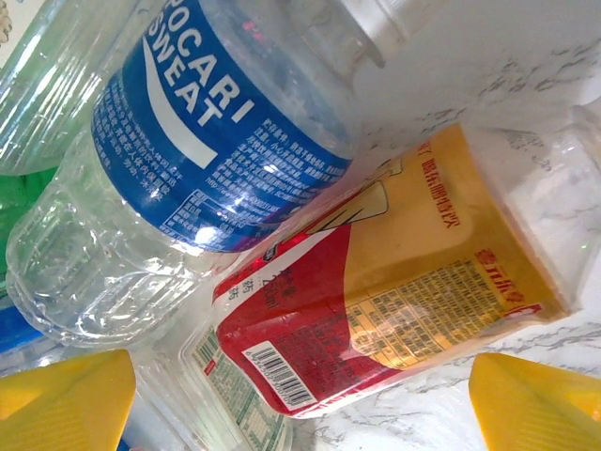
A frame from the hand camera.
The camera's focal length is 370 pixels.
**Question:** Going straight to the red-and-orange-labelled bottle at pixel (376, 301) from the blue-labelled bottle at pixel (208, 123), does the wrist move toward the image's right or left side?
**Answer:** right

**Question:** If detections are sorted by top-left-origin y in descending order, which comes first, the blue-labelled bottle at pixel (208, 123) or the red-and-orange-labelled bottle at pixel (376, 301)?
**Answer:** the red-and-orange-labelled bottle

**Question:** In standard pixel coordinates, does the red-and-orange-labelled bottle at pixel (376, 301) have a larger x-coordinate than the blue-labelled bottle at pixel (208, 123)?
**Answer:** yes

